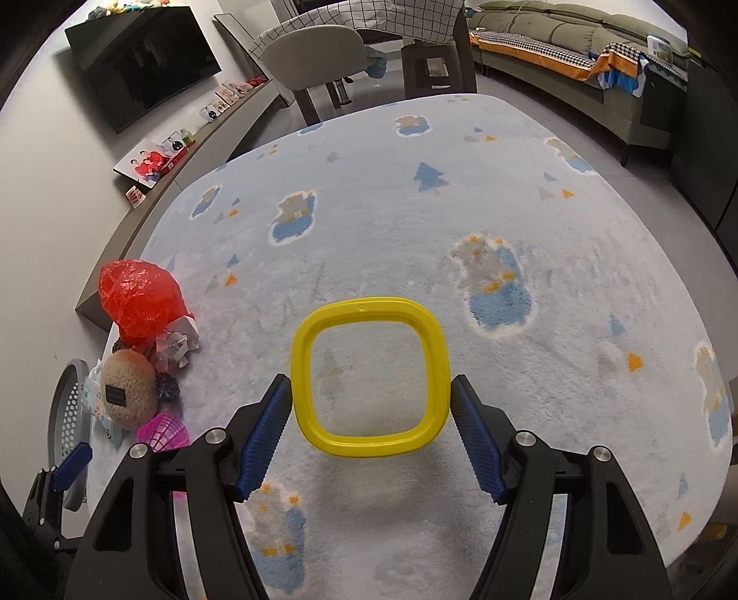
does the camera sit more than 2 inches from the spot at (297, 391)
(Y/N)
Y

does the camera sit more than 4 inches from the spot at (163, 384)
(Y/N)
Y

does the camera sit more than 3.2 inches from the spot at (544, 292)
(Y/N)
Y

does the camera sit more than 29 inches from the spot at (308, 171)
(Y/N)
N

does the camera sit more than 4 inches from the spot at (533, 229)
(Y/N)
Y

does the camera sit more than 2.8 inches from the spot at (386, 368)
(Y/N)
Y

